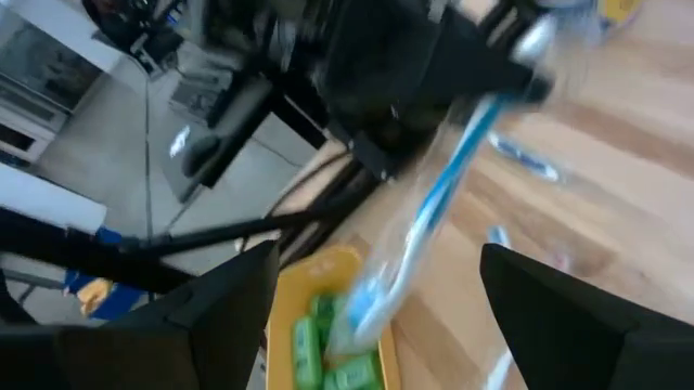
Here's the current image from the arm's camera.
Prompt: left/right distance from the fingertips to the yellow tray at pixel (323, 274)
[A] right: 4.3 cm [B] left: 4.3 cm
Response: [B]

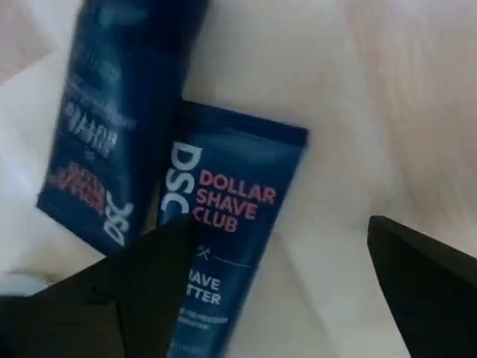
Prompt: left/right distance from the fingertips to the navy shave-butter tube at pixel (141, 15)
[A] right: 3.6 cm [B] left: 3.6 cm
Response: [B]

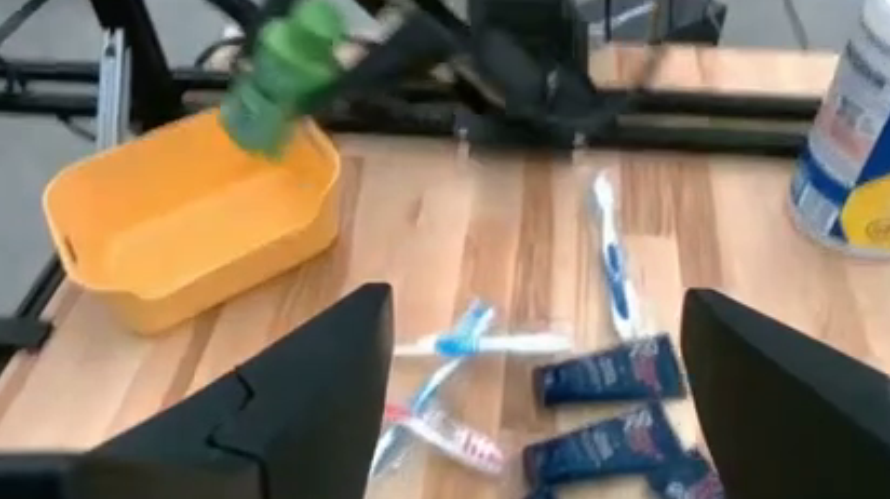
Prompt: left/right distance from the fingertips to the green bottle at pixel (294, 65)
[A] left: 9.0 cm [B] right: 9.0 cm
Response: [A]

